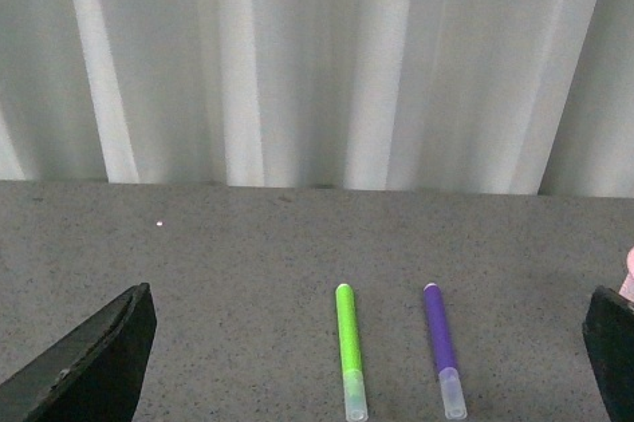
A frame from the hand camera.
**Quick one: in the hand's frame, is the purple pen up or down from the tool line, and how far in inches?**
10 in down

